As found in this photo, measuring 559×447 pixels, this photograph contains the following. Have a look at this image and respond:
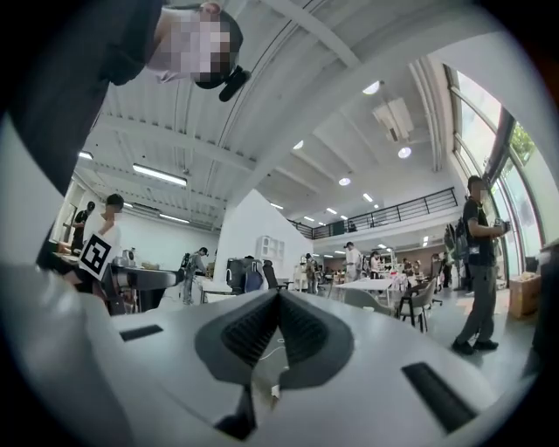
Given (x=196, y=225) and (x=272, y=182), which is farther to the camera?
(x=272, y=182)

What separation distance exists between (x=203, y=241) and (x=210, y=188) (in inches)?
124.99

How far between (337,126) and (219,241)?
19.216 feet

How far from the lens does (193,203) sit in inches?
151.26

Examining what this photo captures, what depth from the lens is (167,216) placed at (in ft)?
13.767

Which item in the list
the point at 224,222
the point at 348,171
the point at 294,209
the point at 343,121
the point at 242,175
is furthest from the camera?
the point at 294,209

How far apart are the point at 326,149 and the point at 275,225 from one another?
430.9cm

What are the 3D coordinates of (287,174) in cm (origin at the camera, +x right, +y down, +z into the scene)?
(35.4, -270.6, 703.4)

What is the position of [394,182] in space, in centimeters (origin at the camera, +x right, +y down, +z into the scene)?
(527.0, -190.3, 486.4)

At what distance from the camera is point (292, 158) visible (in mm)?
6200

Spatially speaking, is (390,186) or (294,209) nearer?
(390,186)

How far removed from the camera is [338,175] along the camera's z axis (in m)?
7.083

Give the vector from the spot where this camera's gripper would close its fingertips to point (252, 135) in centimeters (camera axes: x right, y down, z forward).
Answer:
(-39.7, -128.4, 152.8)

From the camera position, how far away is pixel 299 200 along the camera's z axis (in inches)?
377.62

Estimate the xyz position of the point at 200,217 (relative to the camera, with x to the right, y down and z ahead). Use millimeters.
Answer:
(-3106, -187, 4564)

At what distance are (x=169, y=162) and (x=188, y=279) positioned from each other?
2570mm

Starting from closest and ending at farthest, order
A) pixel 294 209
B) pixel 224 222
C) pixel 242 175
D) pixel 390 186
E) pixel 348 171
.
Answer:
1. pixel 242 175
2. pixel 224 222
3. pixel 390 186
4. pixel 348 171
5. pixel 294 209

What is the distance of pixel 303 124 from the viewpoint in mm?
1183

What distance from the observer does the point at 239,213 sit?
4.015m

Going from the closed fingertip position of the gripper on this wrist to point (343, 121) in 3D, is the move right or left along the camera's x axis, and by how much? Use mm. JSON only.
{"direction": "right", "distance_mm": 2420}

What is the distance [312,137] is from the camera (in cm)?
504.1

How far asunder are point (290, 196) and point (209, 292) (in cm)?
811.7

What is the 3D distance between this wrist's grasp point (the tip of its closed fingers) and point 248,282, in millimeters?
2556

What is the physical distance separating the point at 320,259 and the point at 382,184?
213.04 inches

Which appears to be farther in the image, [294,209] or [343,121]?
[294,209]

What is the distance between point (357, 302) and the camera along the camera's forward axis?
0.897 metres

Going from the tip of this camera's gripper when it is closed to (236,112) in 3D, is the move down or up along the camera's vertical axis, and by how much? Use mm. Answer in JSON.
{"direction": "up", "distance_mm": 1404}
